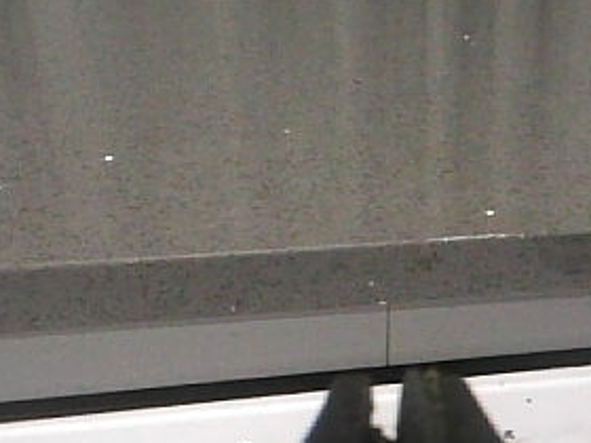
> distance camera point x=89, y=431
0.588 m
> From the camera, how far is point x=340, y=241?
0.582 m
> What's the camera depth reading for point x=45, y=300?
0.573 m
